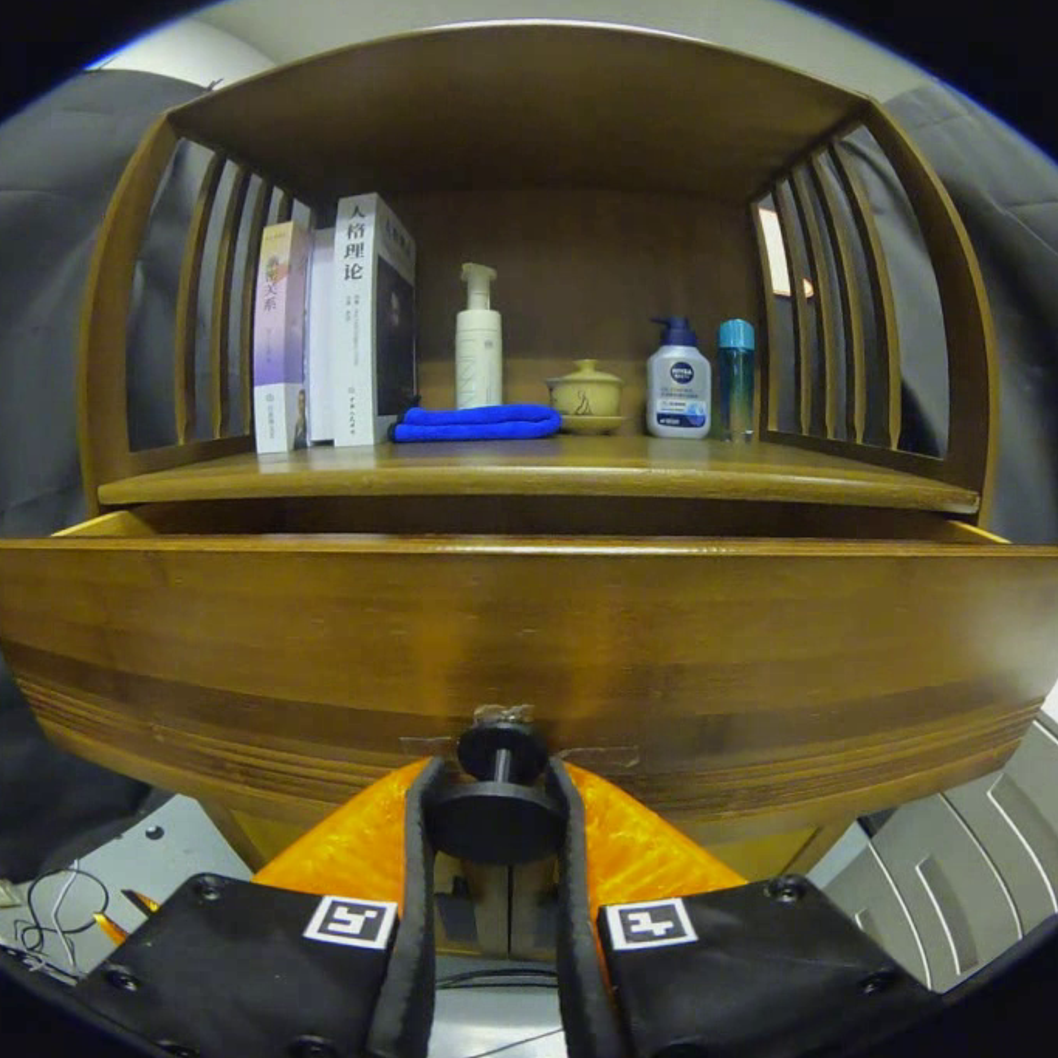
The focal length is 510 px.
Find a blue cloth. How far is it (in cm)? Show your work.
Location: (521, 420)
Endpoints: (396, 425), (559, 420)
Size in the image = √((559 - 396)² + (425 - 420)²) = 163 px
Physical size ≈ 13.3 cm
Distance = focal length × physical size / size in the image = 510 × 13.3 / 163 = 41.6 cm
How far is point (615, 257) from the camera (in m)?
0.47
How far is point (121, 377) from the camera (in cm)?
23.6
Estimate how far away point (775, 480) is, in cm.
21.2
